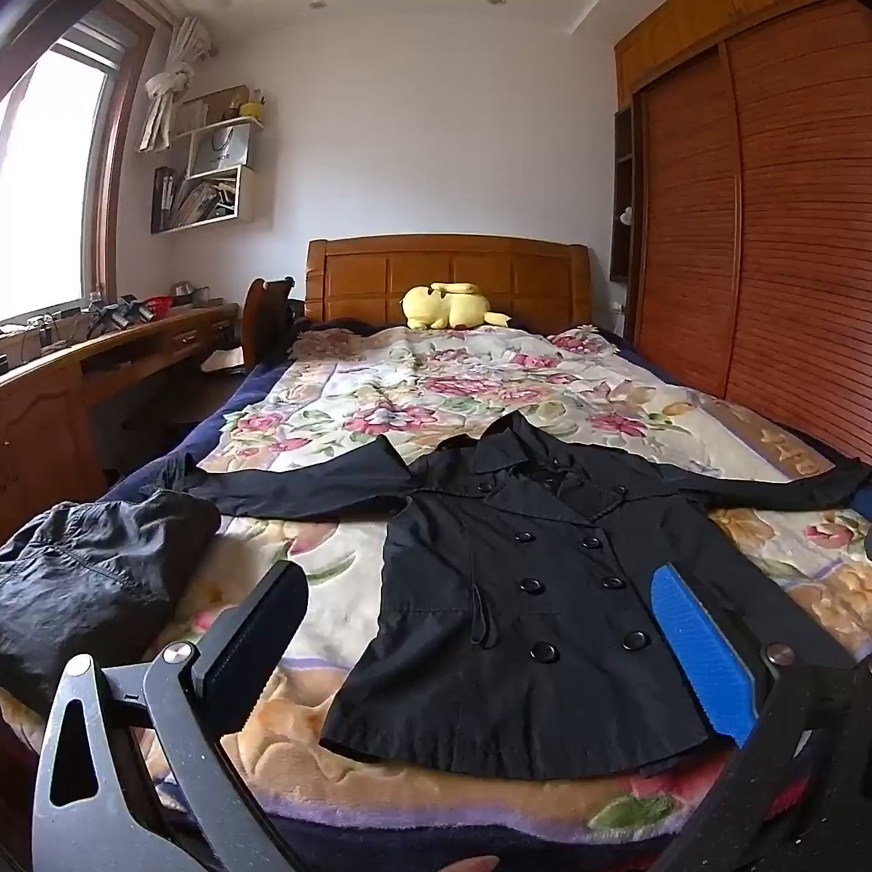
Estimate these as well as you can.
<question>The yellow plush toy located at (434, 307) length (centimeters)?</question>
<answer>I make the yellow plush toy located at (434, 307) about 36.1 cm.</answer>
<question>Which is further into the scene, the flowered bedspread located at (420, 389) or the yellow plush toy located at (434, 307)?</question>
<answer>The yellow plush toy is further.</answer>
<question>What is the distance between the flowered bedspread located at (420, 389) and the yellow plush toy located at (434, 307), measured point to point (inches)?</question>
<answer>It's about 27.2 in.</answer>
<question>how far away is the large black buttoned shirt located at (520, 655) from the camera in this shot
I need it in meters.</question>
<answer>I'd say 0.321 m.</answer>
